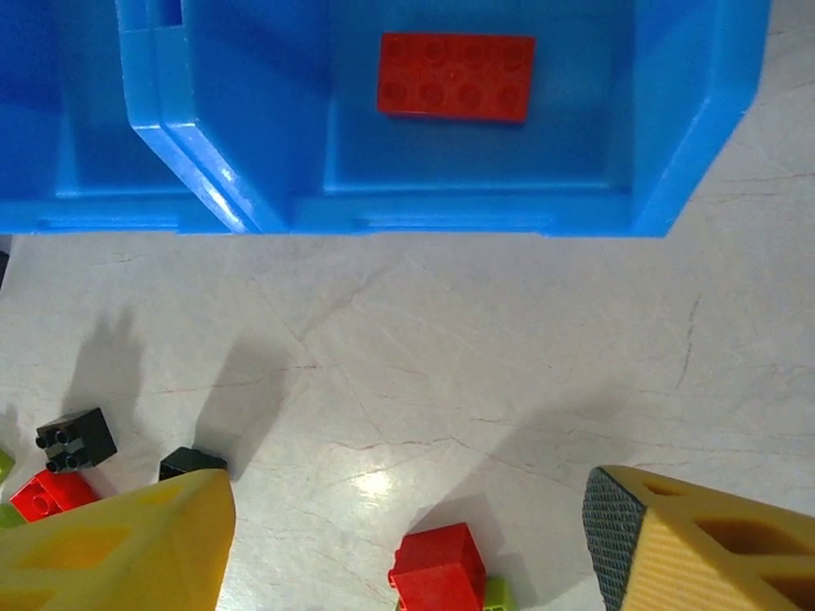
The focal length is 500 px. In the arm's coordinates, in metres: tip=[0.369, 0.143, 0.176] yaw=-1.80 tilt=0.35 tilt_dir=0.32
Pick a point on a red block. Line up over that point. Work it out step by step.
Red block: pixel (434, 75)
Where the gripper would land: (468, 324)
Gap right in the image ~ -0.013 m
Gap up in the image ~ 0.112 m
Image right, in the arm's axes = (cos(yaw), sin(yaw)) = (cos(-1.80), sin(-1.80)) = (-0.227, -0.974)
Image up, in the arm's axes = (-sin(yaw), cos(yaw)) = (0.974, -0.227)
Move = gap right * image right + gap up * image up = -0.013 * (-0.227, -0.974) + 0.112 * (0.974, -0.227) = (0.112, -0.013) m
Target = tip + move = (0.369, 0.143) + (0.112, -0.013) = (0.481, 0.130) m
Length of the move = sqrt(0.112**2 + (-0.013)**2) = 0.113 m
Lined up already (within 0.02 m)? 0.113 >= 0.02, so no
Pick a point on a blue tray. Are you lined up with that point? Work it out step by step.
Blue tray: pixel (247, 94)
Where the gripper would land: (468, 324)
Gap right in the image ~ -0.068 m
Gap up in the image ~ 0.094 m
Image right, in the arm's axes = (cos(yaw), sin(yaw)) = (cos(-1.80), sin(-1.80)) = (-0.227, -0.974)
Image up, in the arm's axes = (-sin(yaw), cos(yaw)) = (0.974, -0.227)
Move = gap right * image right + gap up * image up = -0.068 * (-0.227, -0.974) + 0.094 * (0.974, -0.227) = (0.107, 0.045) m
Target = tip + move = (0.369, 0.143) + (0.107, 0.045) = (0.476, 0.188) m
Length of the move = sqrt(0.107**2 + 0.045**2) = 0.116 m
Lined up (within 0.02 m)? 0.116 >= 0.02, so no
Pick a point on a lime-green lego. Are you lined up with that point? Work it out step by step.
Lime-green lego: pixel (497, 586)
Where the gripper would land: (468, 324)
Gap right in the image ~ 0.018 m
Gap up in the image ~ -0.145 m
Image right, in the arm's axes = (cos(yaw), sin(yaw)) = (cos(-1.80), sin(-1.80)) = (-0.227, -0.974)
Image up, in the arm's axes = (-sin(yaw), cos(yaw)) = (0.974, -0.227)
Move = gap right * image right + gap up * image up = 0.018 * (-0.227, -0.974) + (-0.145) * (0.974, -0.227) = (-0.145, 0.015) m
Target = tip + move = (0.369, 0.143) + (-0.145, 0.015) = (0.224, 0.158) m
Length of the move = sqrt((-0.145)**2 + 0.015**2) = 0.146 m
Lined up (within 0.02 m)? 0.146 >= 0.02, so no
